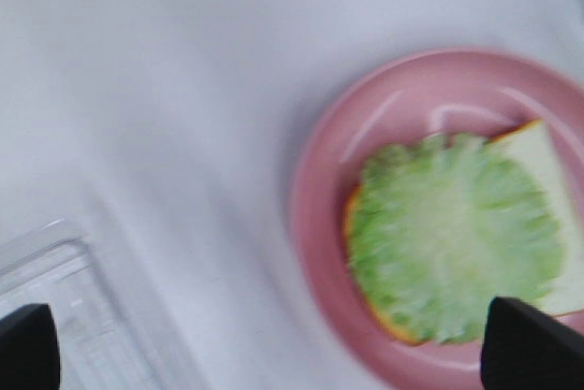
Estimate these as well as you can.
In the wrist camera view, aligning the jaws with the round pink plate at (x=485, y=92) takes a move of 12.9 cm to the right and 1.9 cm up.
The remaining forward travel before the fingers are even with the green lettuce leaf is 16.1 cm.
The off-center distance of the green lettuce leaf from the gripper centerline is 10.3 cm to the right.
